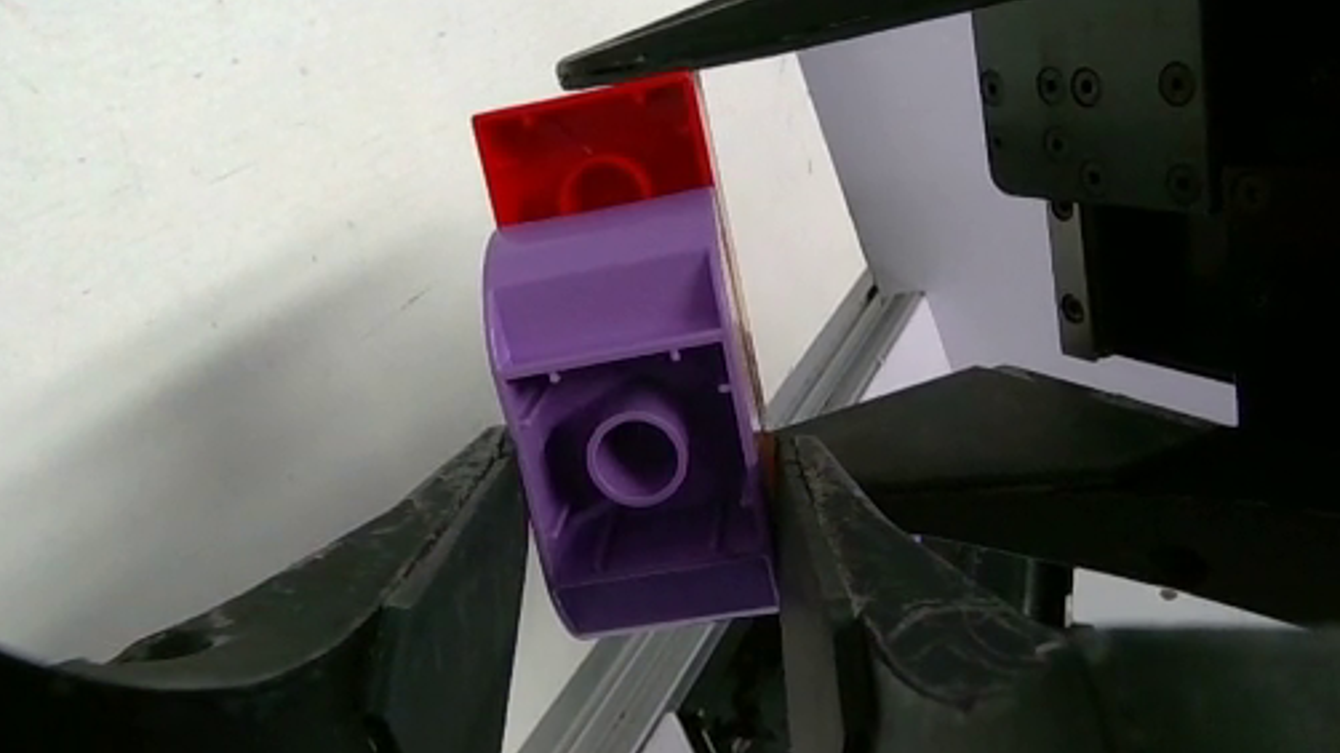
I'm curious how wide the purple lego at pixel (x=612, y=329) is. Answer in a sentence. My estimate is 0.031 m.
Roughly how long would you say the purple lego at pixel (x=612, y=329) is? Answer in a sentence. I'd guess 0.057 m.
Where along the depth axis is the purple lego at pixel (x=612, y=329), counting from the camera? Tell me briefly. Looks like 0.136 m.
